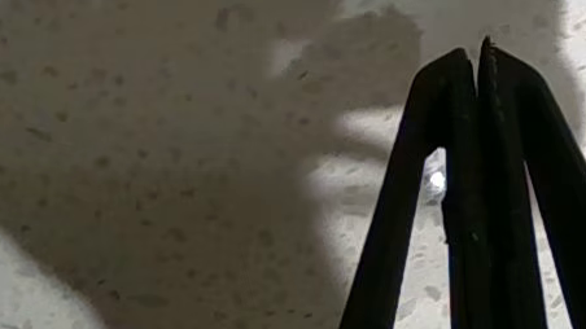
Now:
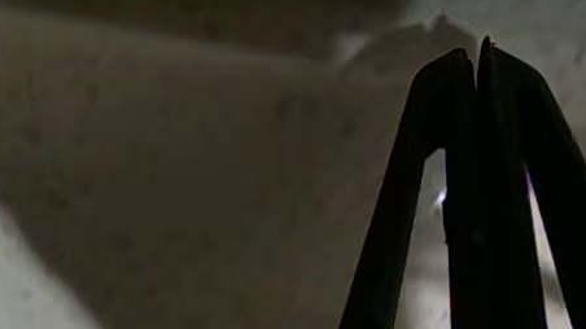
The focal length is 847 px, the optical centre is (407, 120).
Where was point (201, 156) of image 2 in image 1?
[159, 73]
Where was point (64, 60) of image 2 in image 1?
[26, 2]
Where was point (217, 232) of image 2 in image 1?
[183, 143]
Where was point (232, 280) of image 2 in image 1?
[204, 186]
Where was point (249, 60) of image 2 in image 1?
out of view
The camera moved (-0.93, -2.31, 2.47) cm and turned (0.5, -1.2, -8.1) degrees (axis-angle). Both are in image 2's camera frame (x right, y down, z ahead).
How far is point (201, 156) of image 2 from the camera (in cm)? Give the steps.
In image 1: (159, 73)
Lens distortion: small
Without the rotation = (159, 73) rotated by (-0.5, 1.2, 8.1) degrees = (187, 48)
Disparity in y = 48 - 156 = -108 px
Pixels from centre = 48 - 120 = -72 px
Depth = (focal length * move down - pixels from centre * move ahead) / disparity = (847 * (-2.31) - (-72) * 2.47) / (-108) = (-1956.57 - (-177.84)) / (-108) = -1778.73 / (-108) = 16.5 cm
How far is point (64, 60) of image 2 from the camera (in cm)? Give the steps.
In image 1: (26, 2)
Lens distortion: small
Without the rotation = (26, 2) rotated by (-0.5, 1.2, 8.1) degrees = (67, -40)
Disparity in y = -40 - 60 = -100 px
Pixels from centre = -40 - 120 = -160 px
Depth = (focal length * move down - pixels from centre * move ahead) / disparity = (847 * (-2.31) - (-160) * 2.47) / (-100) = (-1956.57 - (-395.2)) / (-100) = -1561.37 / (-100) = 15.6 cm
